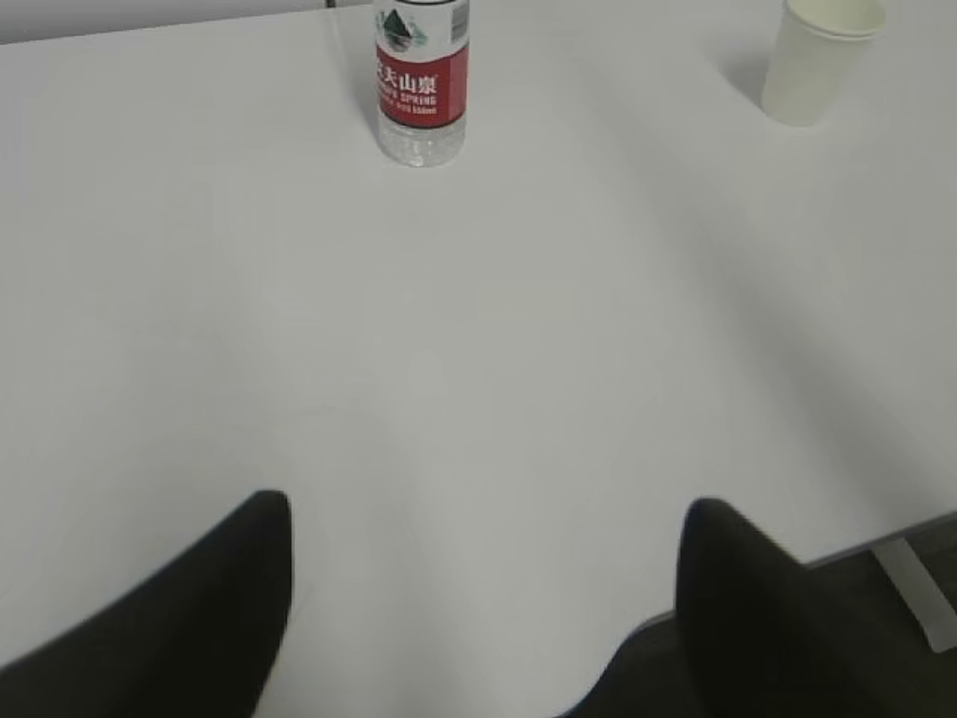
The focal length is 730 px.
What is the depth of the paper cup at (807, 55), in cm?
46.0
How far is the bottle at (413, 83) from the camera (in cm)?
43.3
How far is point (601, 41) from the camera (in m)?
0.565
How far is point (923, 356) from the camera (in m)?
0.384
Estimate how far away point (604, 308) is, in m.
0.393
